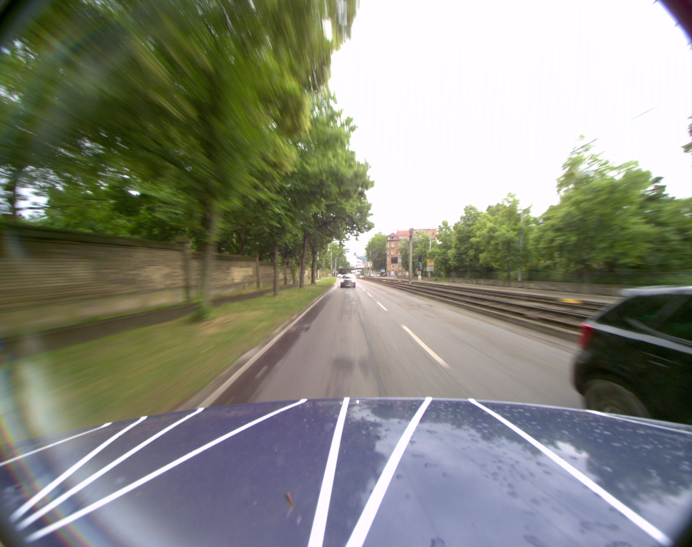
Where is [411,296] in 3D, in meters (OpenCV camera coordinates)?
(4.52, 1.38, 17.00)

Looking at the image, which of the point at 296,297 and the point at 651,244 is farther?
the point at 651,244

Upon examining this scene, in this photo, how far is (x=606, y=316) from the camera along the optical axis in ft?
7.45

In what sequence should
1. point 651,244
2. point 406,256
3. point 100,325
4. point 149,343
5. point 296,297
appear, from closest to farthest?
1. point 149,343
2. point 100,325
3. point 296,297
4. point 651,244
5. point 406,256

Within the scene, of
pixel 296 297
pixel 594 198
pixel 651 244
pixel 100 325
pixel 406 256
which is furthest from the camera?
pixel 406 256

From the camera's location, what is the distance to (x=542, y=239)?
22.3 meters

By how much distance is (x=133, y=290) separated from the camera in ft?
27.7

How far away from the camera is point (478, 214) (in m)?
38.8

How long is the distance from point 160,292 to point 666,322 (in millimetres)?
12566

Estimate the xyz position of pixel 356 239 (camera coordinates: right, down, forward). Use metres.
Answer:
(1.12, -4.27, 28.68)

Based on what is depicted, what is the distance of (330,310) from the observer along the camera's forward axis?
35.7 feet

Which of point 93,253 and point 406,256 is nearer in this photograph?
point 93,253

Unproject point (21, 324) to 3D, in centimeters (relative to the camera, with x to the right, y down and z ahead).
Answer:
(-745, 110, 556)

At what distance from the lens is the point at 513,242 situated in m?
29.6

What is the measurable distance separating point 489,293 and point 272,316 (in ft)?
54.1

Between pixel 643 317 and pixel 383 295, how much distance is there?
15.9 meters

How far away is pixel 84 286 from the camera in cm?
690

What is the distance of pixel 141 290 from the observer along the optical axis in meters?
8.78

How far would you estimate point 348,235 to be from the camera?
29.6 metres

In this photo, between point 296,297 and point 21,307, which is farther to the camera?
point 296,297

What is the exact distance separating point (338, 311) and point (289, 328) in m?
3.74

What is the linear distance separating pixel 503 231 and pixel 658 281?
12.1 meters

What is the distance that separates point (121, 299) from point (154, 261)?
6.40ft
